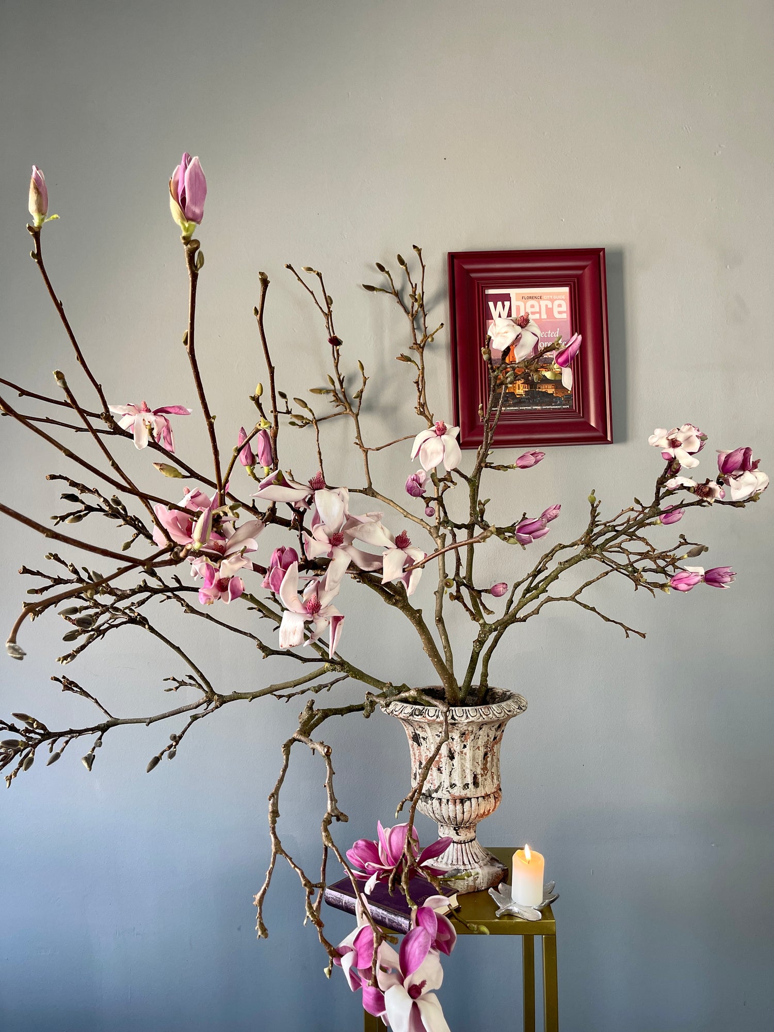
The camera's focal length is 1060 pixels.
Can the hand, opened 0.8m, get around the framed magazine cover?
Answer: Yes
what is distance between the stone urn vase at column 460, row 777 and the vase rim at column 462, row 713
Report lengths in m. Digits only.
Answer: 0.11
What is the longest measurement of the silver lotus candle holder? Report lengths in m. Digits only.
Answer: 0.10
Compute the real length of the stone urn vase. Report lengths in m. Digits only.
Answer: 0.30
